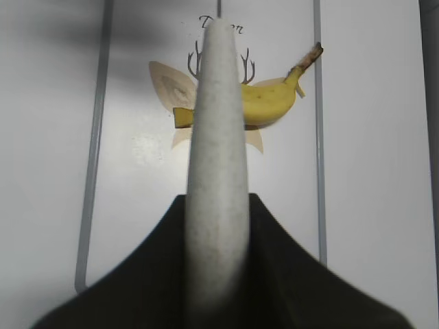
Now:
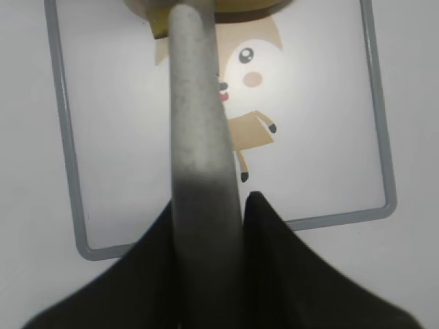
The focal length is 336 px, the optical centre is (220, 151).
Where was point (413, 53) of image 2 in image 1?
[345, 173]
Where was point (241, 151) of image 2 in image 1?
hidden
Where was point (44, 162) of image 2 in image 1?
[64, 206]
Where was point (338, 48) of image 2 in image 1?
[299, 160]
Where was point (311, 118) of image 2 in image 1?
[276, 205]
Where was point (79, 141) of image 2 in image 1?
[100, 194]
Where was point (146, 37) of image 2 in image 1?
[169, 125]
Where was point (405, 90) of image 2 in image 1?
[338, 196]
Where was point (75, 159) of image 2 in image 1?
[92, 208]
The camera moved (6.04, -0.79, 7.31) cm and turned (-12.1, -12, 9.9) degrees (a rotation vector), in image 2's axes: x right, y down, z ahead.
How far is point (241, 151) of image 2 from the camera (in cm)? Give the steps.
Same point in image 1: hidden, so can't triangulate
Depth by eye ~ 23.6 cm
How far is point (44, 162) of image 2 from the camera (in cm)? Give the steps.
Same point in image 1: (64, 206)
Lens distortion: small
Corrected for the turn = (64, 206) rotated by (12.1, 12, -9.9) degrees = (150, 151)
Shift in x = 150 - 44 = 106 px
Pixels from centre = 150 - 220 = -70 px
Depth = (focal length * move right - pixels from centre * move ahead) / shift = (336 * 6.04 - (-70) * 7.31) / 106 = (2029.44 - (-511.7)) / 106 = 2541.14 / 106 = 24.0 cm
